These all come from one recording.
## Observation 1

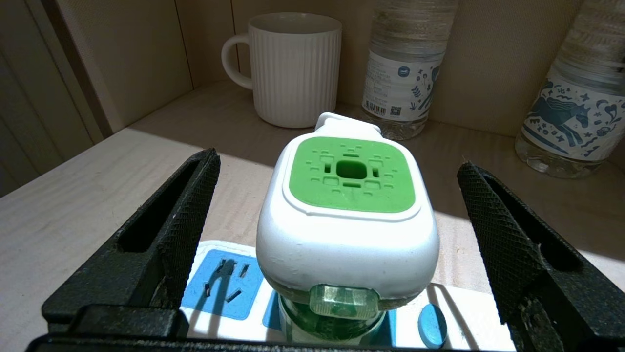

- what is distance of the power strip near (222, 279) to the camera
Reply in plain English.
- From the lens, the power strip near (222, 279) is about 14.8 cm away.
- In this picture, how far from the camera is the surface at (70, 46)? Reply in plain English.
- The range from the camera to the surface at (70, 46) is 25.4 cm.
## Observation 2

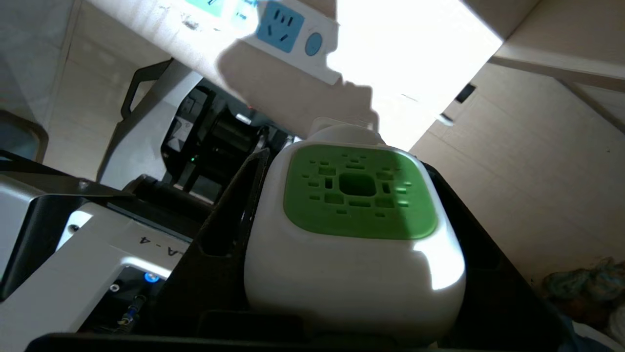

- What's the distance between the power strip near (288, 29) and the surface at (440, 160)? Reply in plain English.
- The actual distance between the power strip near (288, 29) and the surface at (440, 160) is close to 108.3 cm.
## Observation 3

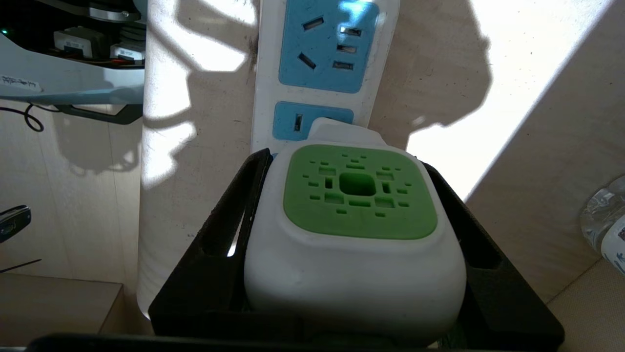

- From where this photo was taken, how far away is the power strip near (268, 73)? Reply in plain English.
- The power strip near (268, 73) is at a depth of 13.3 cm.
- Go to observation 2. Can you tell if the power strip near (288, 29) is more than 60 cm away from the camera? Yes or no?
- No.
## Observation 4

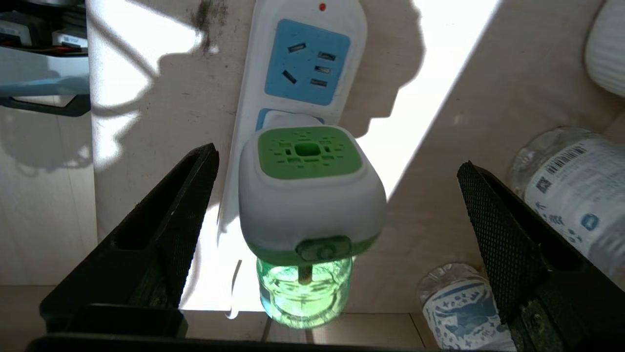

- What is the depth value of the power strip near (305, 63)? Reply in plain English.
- The camera is separated from the power strip near (305, 63) by 15.1 cm.
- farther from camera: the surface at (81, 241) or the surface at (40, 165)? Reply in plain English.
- Comparing the surface at (81, 241) with the surface at (40, 165), the object at greater depth is the surface at (81, 241).
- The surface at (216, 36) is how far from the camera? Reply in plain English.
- The image puts the surface at (216, 36) at a depth of 16.1 cm.
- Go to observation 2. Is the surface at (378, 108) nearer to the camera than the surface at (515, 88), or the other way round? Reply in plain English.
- Looking at the surface at (515, 88) and the surface at (378, 108), what sits nearer the lens is the surface at (378, 108).
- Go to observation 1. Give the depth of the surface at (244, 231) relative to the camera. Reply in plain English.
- The distance from the camera to the surface at (244, 231) is 21.3 cm.
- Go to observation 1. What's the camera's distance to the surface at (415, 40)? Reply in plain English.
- Seen from the camera, the surface at (415, 40) lies at a depth of 25.9 cm.
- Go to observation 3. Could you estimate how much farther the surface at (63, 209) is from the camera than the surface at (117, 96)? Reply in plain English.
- The surface at (63, 209) is more remote from the camera than the surface at (117, 96) by 44.2 cm.
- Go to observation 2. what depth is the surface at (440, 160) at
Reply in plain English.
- The surface at (440, 160) lies at roughly 122.4 cm from the camera.
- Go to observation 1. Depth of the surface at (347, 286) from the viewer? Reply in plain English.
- The image puts the surface at (347, 286) at a depth of 7.4 cm.
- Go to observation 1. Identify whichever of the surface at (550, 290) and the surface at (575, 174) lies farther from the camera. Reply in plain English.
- Between the surface at (550, 290) and the surface at (575, 174), the one lying at greater depth is the surface at (575, 174).
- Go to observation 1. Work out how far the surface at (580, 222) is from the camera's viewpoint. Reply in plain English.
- The camera depth at the surface at (580, 222) is 23.3 cm.
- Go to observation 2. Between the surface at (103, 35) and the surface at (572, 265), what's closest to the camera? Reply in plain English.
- From the camera's viewpoint, the closer of the surface at (103, 35) and the surface at (572, 265) is the surface at (103, 35).
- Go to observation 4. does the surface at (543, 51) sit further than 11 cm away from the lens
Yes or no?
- Yes.
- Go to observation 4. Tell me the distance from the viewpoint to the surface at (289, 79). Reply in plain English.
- In camera coordinates, the surface at (289, 79) has a depth of 15.4 cm.
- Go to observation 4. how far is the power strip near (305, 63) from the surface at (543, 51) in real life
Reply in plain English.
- The vector from the surface at (543, 51) to the power strip near (305, 63) has a length of 15.6 cm.
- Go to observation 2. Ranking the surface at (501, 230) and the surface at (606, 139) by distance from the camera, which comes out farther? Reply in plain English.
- Given the surface at (501, 230) and the surface at (606, 139), the farther one from the lens is the surface at (501, 230).
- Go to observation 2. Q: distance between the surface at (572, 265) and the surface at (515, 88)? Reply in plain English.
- distance from the surface at (572, 265) to the surface at (515, 88) is roughly 96.3 cm
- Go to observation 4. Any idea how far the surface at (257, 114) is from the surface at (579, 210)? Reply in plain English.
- The Euclidean distance from the surface at (257, 114) to the surface at (579, 210) measures 20.6 cm.
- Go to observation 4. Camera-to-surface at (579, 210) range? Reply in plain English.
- The surface at (579, 210) sits 19.5 cm from the camera.
